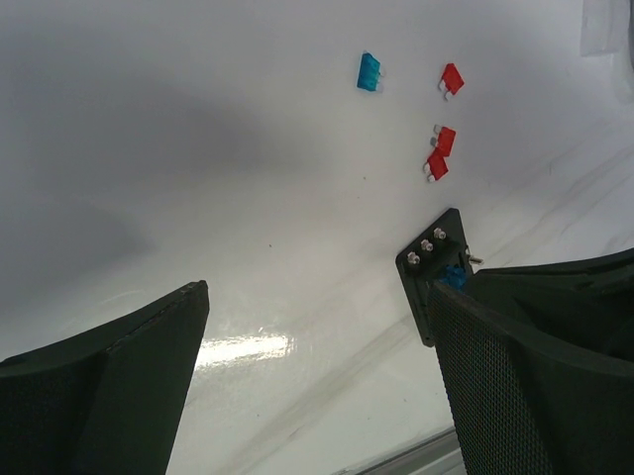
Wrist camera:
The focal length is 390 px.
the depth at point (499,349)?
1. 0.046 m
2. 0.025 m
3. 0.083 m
3. 0.083 m

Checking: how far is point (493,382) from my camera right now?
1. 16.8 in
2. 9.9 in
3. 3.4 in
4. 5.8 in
3. 3.4 in

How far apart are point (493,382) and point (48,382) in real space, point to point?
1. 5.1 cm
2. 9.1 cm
2. 9.1 cm

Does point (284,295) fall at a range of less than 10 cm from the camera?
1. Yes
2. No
2. No

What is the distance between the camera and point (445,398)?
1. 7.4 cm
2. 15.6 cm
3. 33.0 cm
3. 33.0 cm

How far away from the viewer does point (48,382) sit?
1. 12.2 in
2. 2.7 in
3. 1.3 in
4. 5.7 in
2. 2.7 in

